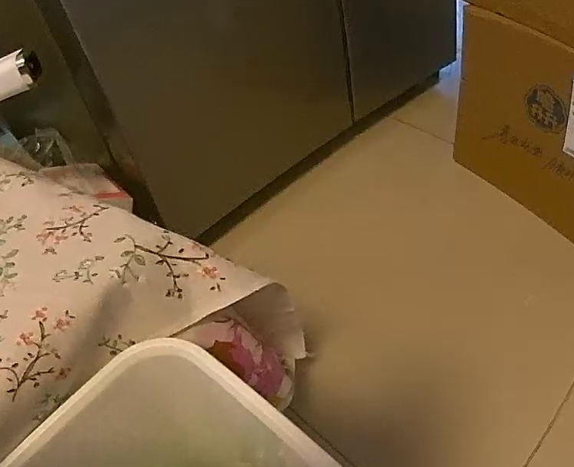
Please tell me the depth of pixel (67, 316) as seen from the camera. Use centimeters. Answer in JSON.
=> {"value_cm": 25.4}
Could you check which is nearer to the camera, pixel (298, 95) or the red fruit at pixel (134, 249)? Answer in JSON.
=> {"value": null}
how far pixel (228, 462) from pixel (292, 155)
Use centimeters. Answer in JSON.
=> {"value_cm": 51.0}
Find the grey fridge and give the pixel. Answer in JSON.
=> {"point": [197, 28]}
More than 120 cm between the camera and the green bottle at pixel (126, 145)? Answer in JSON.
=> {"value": null}
